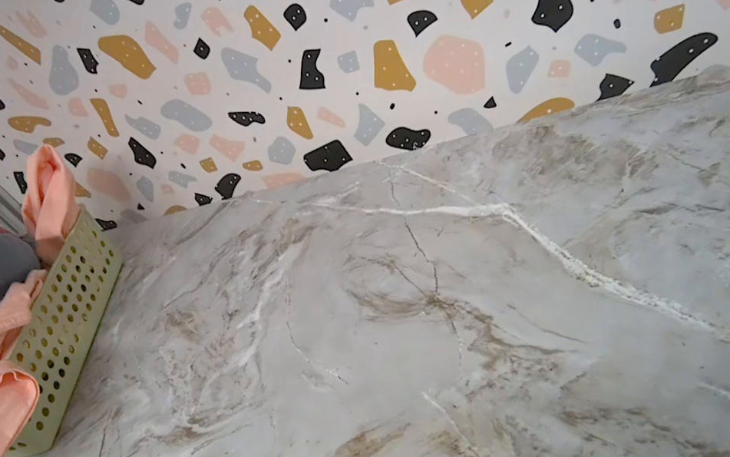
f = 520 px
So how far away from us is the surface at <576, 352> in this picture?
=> 32.5 cm.
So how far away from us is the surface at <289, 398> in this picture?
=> 38.9 cm.
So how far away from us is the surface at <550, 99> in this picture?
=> 53.0 cm.
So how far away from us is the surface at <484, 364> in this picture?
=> 34.3 cm.
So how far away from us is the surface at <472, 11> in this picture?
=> 49.7 cm.
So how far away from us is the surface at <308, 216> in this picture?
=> 56.1 cm.
